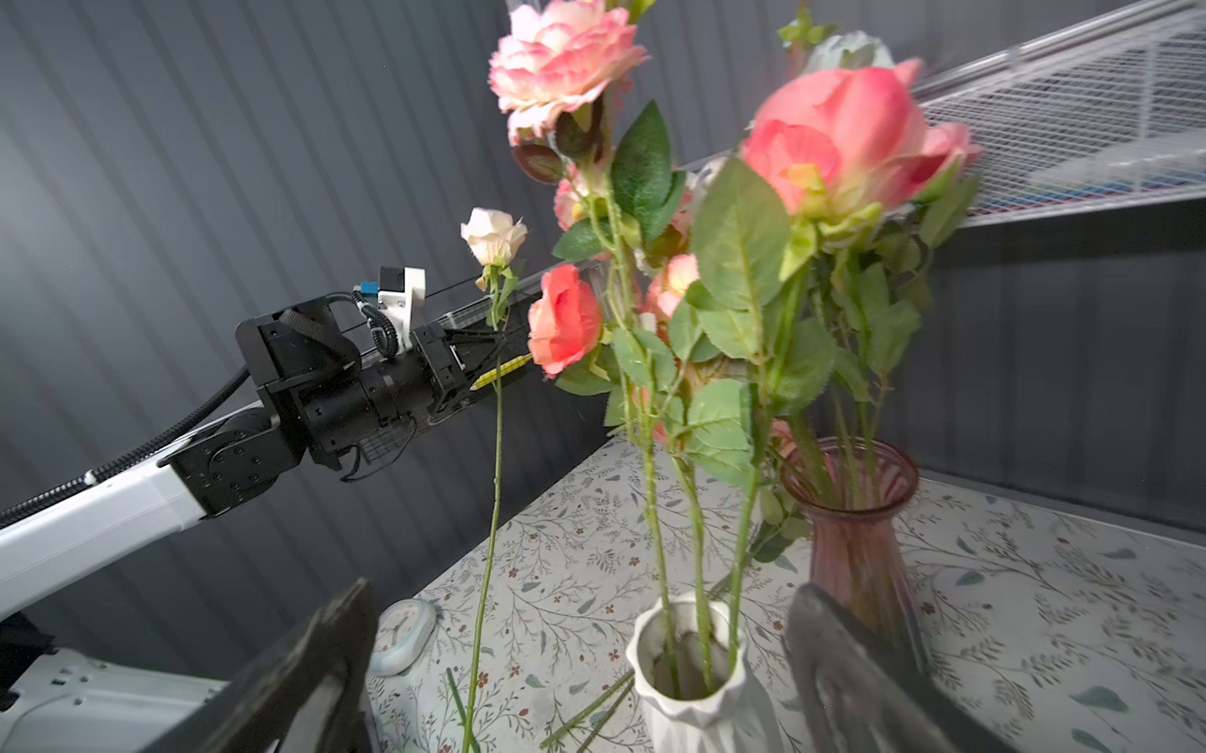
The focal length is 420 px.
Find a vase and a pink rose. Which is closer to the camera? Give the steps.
Vase: pixel (722, 723), depth ~ 22.6 cm
Pink rose: pixel (567, 315), depth ~ 29.8 cm
Compare the depths: 22.6 < 29.8
Closer to the camera: vase
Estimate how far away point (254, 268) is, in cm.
61.9
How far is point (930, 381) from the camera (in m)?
0.568
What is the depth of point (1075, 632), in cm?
38.6
